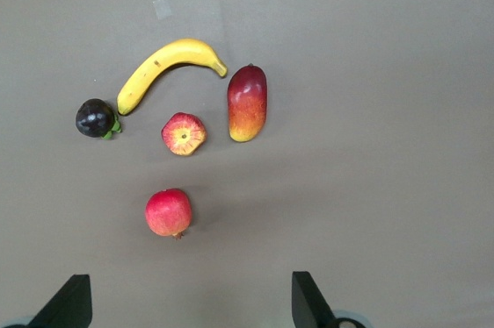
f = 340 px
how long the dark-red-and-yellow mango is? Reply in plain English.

Roughly 11.7 cm at its longest.

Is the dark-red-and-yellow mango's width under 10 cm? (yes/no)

yes

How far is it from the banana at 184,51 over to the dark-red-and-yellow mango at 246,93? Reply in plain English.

Best guess: 11.7 cm.

